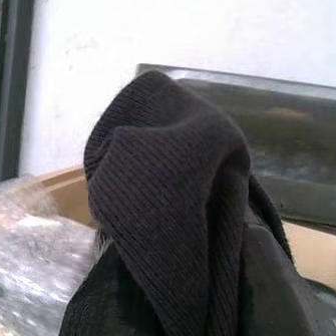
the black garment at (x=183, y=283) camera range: 5.8 cm.
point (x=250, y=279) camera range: 6.3 cm.
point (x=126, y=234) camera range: 6.0 cm.
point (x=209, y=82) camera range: 59.0 cm.
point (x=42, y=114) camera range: 85.7 cm.
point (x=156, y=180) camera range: 6.2 cm.
